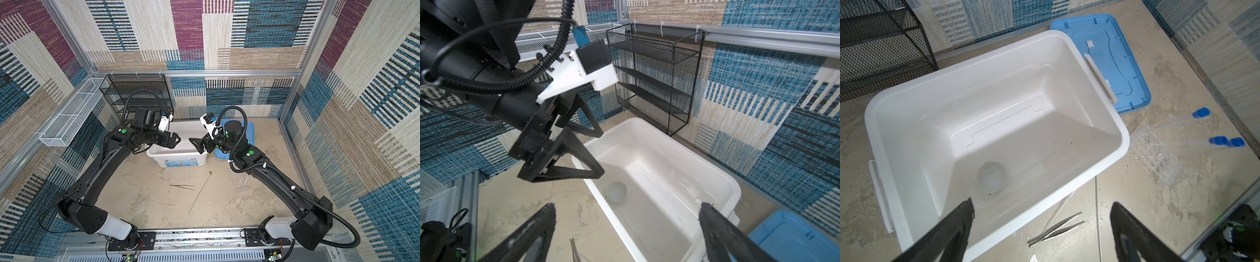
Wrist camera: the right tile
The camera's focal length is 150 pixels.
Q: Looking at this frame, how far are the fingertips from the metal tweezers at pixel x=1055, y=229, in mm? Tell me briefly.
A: About 299 mm from the metal tweezers at pixel x=1055, y=229.
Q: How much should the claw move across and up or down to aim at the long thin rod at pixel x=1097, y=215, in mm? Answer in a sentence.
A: Shift it 141 mm right and 258 mm down.
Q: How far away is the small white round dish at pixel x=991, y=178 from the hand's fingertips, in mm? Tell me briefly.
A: Something like 287 mm.
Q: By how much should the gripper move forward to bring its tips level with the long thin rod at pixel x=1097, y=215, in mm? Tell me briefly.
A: 167 mm along the approach axis.
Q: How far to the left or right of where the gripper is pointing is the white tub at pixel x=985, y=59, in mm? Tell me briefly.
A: Probably 86 mm left.
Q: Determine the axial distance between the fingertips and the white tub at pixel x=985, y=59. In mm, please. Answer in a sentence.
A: It's 195 mm.
